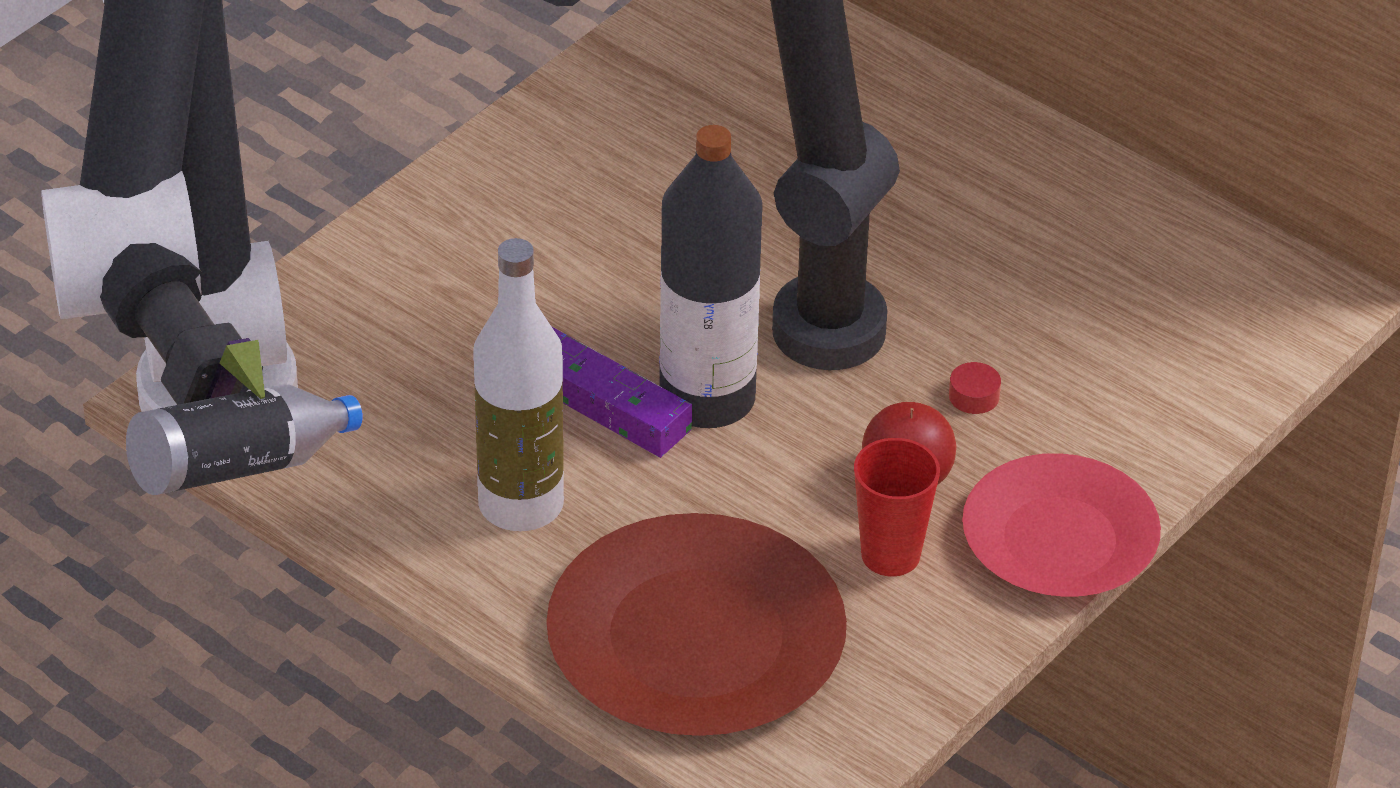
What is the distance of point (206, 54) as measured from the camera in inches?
137.79

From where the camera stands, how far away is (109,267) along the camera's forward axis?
3.401 metres

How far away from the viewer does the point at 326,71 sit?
5.416 m

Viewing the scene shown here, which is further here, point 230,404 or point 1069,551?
point 1069,551

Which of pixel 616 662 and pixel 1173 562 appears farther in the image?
pixel 1173 562

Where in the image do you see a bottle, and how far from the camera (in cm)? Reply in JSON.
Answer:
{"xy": [518, 402], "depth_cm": 348.5}

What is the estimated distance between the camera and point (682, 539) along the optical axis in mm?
3576

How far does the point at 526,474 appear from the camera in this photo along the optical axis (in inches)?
139.67

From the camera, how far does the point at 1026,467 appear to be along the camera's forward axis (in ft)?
11.938

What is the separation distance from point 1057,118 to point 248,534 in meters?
1.271

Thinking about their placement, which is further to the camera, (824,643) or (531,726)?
(531,726)

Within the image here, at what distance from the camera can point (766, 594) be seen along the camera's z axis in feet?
11.619

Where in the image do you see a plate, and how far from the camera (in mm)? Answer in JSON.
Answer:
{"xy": [696, 624], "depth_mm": 3516}

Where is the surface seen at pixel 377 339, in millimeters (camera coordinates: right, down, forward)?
(-298, -50, 3768)

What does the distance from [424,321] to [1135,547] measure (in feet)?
2.299

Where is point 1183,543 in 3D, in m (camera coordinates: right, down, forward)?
(0.504, 0.156, 4.255)

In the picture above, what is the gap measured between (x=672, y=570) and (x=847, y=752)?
251 mm

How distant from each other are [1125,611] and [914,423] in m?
0.861

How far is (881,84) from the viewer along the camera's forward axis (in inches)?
159.06
